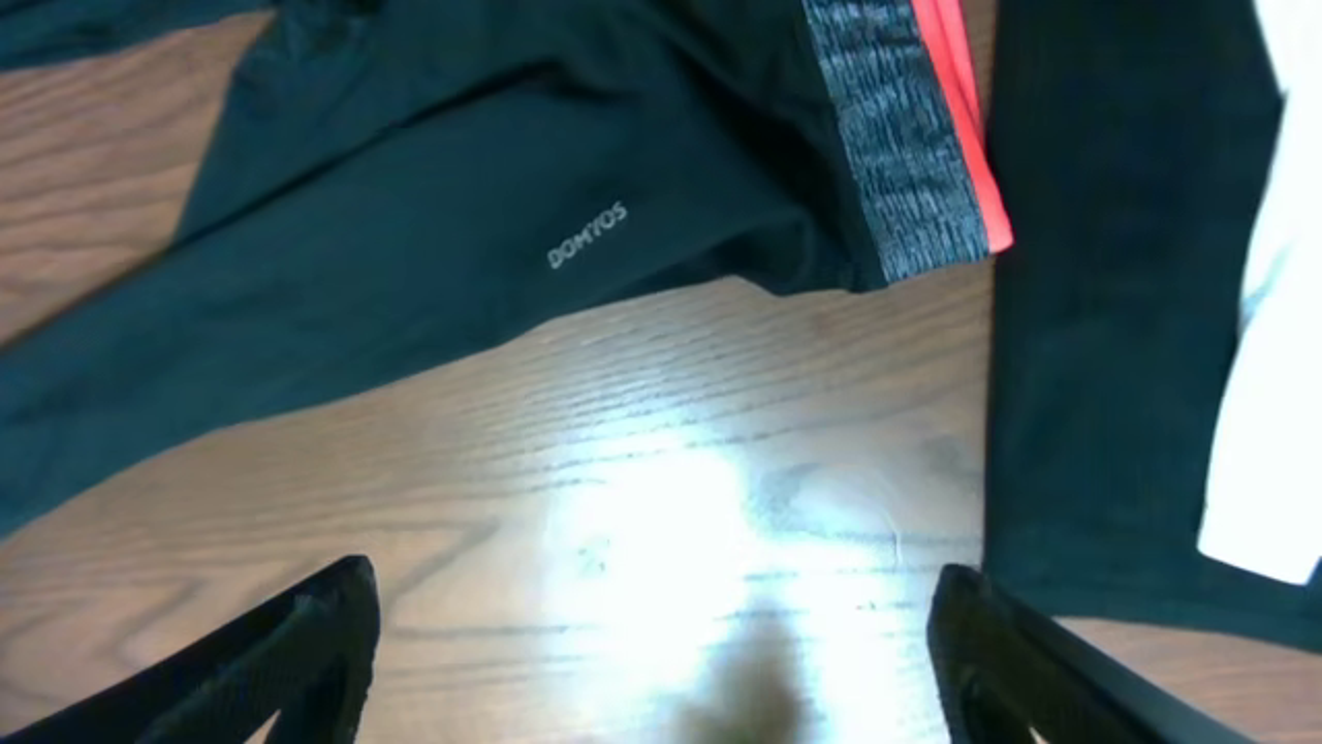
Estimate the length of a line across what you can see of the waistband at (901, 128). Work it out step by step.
Physical size: about 5.1 cm
Endpoints: (843, 142), (978, 111)
Apparent size = sqrt((978 - 843)^2 + (142 - 111)^2) = 139 px
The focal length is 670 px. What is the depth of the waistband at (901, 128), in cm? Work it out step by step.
Depth = focal length * physical size / apparent size = 670 * 5.1 / 139 = 24.6 cm
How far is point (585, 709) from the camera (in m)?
0.361
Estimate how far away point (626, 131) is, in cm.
27.5
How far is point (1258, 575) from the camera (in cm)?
27.2
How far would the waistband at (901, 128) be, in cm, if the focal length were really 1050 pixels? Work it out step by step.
Depth = focal length * physical size / apparent size = 1050 * 5.1 / 139 = 38.5 cm
